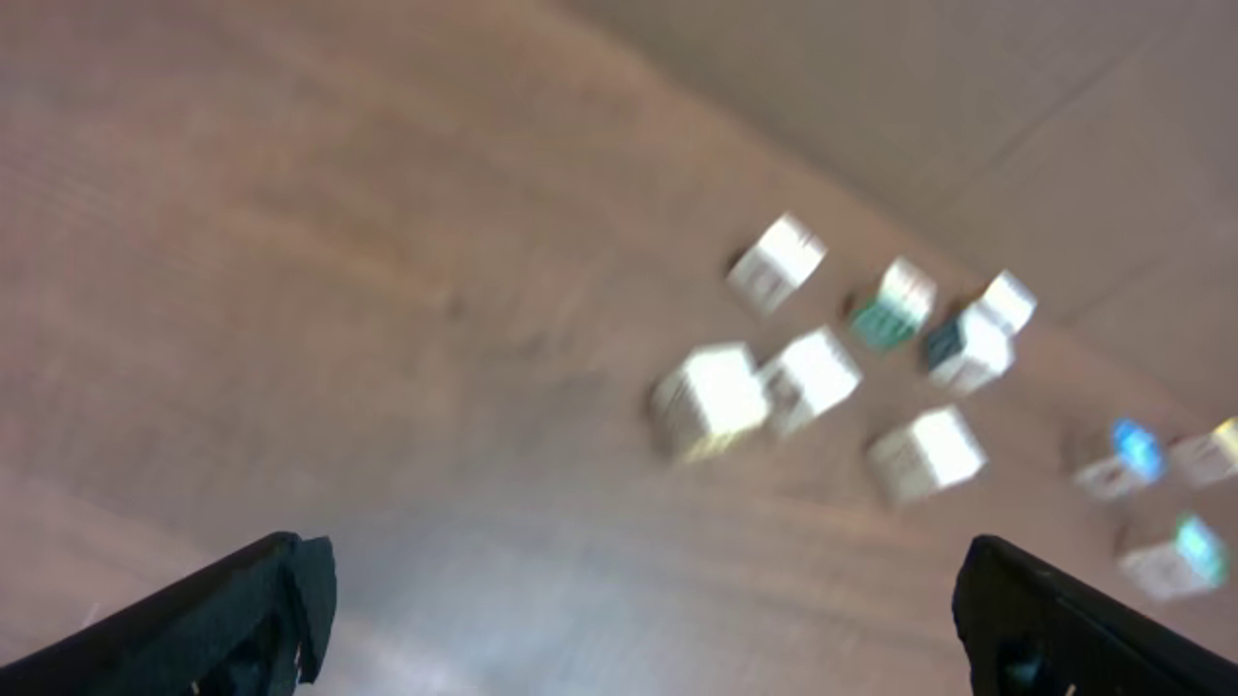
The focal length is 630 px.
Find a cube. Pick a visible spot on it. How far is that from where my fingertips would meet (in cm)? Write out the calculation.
Where the fingertips would meet: at (616, 572), depth ≈ 9.5 cm
Cube: at (780, 261), depth ≈ 31.2 cm
Ahead = object depth − fingertip depth = 31.2 − 9.5 = 21.7 cm
Right of the fingertips ≈ 7.9 cm
Down from the fingertips ≈ -7.8 cm
Straight-line distance = √(ahead² + right² + down²) = √(21.7² + 7.9² + (-7.8)²) = 24.4 cm
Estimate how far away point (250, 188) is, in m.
0.239
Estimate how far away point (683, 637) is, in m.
0.219
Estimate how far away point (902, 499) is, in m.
0.297
